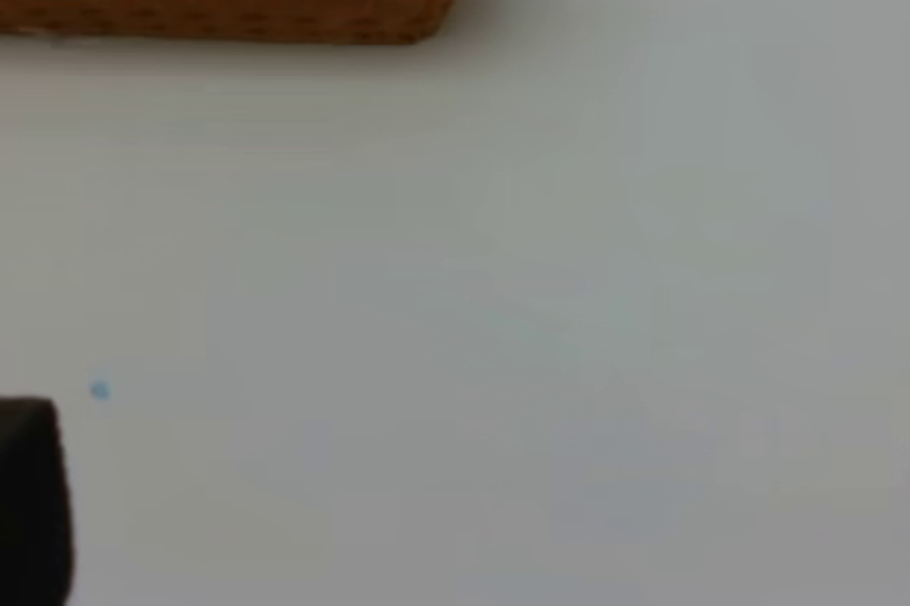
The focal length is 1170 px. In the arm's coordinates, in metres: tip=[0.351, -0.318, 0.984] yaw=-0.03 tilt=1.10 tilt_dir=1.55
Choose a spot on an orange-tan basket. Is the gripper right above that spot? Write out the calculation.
Orange-tan basket: pixel (225, 2)
Going straight down, the gripper lands: below the image
Gap right in the image ≈ -0.106 m
Gap up in the image ≈ 0.327 m
Image right, in the arm's axes = (cos(yaw), sin(yaw)) = (cos(-0.03), sin(-0.03)) = (1.000, -0.030)
Image up, in the arm's axes = (-sin(yaw), cos(yaw)) = (0.030, 1.000)
Move = gap right × image right + gap up × image up = -0.106 × (1.000, -0.030) + 0.327 × (0.030, 1.000) = (-0.096, 0.330) m
Goal = tip + move = (0.351, -0.318) + (-0.096, 0.330) = (0.255, 0.012) m
Distance to move = √((-0.096)² + 0.330²) = 0.344 m
Lined up (within 0.02 m)? 0.344 ≥ 0.02, so no
